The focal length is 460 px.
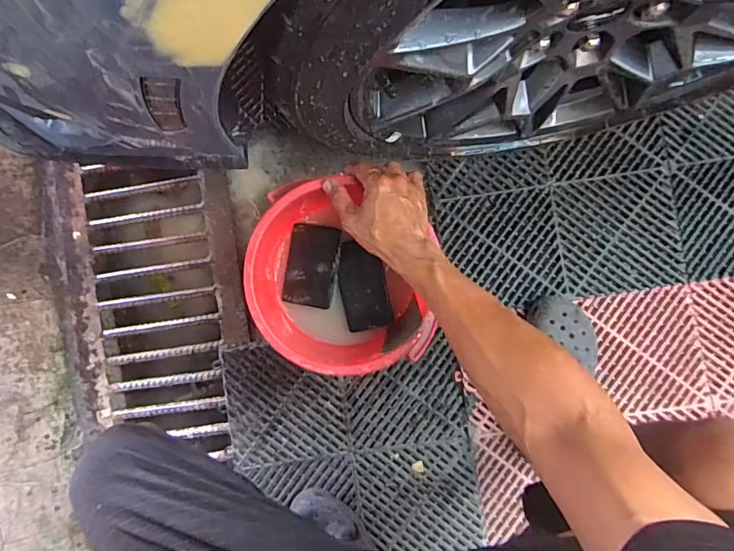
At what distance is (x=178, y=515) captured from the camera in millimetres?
503

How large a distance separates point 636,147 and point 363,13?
2.277 feet

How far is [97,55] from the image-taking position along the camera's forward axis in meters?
0.280

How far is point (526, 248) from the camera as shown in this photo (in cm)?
81.8

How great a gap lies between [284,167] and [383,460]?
53.8cm

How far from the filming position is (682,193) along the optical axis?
32.57 inches

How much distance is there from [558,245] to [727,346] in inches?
12.97

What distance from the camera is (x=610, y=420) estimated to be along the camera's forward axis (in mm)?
370

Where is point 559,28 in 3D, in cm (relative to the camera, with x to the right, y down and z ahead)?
(19.7, -25.6, 48.1)

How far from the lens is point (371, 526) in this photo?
0.817m

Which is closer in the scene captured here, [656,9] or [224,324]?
[656,9]

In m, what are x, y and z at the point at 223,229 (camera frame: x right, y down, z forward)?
(-0.259, -0.084, 0.809)

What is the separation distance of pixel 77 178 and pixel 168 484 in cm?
58.7

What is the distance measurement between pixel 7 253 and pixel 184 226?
31.0 centimetres

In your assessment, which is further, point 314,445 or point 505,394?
point 314,445

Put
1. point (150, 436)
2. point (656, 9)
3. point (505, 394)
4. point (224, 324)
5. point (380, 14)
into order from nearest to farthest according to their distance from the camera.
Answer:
1. point (380, 14)
2. point (505, 394)
3. point (656, 9)
4. point (150, 436)
5. point (224, 324)

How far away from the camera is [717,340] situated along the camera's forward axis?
2.735 feet

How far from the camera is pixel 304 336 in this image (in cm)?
64.9

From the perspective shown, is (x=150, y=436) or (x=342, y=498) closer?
(x=150, y=436)

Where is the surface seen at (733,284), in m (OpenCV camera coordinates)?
(0.619, 0.014, 0.837)

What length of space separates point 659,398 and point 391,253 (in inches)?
23.97

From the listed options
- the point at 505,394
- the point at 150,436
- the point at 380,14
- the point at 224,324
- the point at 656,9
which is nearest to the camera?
the point at 380,14

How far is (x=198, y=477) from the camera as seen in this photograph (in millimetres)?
545
